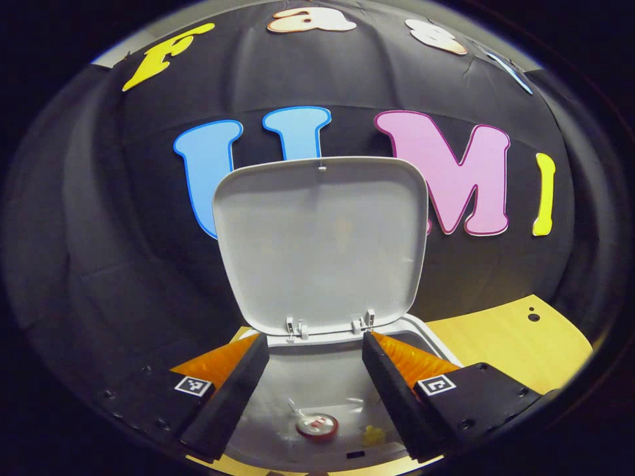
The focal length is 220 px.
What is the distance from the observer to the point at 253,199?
6.50 inches

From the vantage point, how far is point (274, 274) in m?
0.192

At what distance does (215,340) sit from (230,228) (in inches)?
25.49

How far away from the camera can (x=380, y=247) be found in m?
0.191

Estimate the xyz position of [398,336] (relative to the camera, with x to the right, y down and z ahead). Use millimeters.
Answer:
(96, 131, 210)

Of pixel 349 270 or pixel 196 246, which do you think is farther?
pixel 196 246

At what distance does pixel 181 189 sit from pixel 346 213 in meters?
0.403

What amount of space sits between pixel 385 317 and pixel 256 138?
1.320 feet

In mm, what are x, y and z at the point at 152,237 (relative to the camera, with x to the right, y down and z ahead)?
(-445, -6, 444)

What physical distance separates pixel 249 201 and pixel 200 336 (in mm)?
690

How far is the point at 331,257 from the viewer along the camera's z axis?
0.191 metres

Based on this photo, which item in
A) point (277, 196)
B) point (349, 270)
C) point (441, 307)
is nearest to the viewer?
point (277, 196)

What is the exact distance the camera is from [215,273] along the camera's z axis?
0.477 metres

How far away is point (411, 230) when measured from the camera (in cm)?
18.7

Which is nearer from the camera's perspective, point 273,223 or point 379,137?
point 273,223

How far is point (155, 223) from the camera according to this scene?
1.403 ft

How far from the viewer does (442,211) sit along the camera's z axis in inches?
15.67
